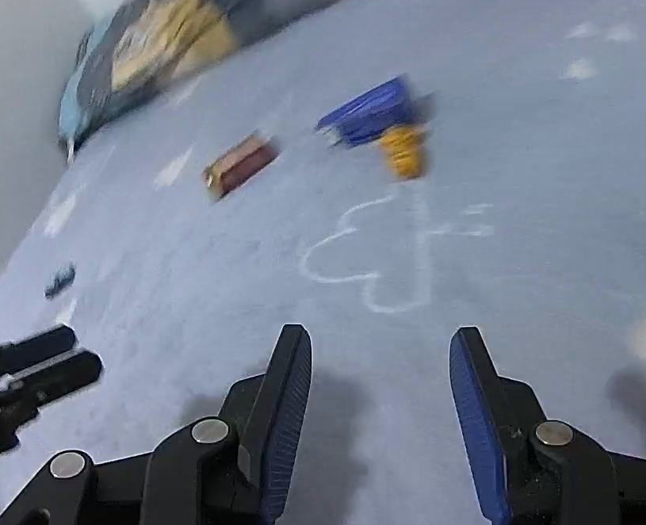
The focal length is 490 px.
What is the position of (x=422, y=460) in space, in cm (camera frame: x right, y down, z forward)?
(5.4, 11.4, 25.7)

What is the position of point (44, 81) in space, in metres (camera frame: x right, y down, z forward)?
(-0.804, -0.480, 1.146)

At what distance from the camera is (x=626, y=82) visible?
0.334 m

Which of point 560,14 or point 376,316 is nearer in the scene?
point 376,316

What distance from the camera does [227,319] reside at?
0.424 meters

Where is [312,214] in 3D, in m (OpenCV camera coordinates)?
(-0.010, -0.044, 0.450)

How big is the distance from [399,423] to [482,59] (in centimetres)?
38.8

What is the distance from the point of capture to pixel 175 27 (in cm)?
95.1

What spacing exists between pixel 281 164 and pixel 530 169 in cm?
28.6

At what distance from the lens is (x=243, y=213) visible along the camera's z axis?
1.686 feet

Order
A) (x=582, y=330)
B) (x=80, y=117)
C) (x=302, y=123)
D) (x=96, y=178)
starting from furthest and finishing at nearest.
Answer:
(x=80, y=117), (x=96, y=178), (x=302, y=123), (x=582, y=330)

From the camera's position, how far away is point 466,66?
472 mm

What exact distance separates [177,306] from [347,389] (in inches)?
9.13

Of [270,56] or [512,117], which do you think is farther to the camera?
[270,56]

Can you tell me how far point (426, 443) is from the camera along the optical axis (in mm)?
262

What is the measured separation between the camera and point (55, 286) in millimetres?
680

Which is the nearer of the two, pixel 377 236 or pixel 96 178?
pixel 377 236

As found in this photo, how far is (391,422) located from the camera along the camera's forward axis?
283 mm

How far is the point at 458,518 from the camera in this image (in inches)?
8.97

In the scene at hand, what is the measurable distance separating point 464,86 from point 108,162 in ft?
2.533

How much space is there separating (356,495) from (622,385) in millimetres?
163

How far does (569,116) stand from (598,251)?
14.2 centimetres

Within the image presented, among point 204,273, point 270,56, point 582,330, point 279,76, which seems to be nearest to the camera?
point 582,330
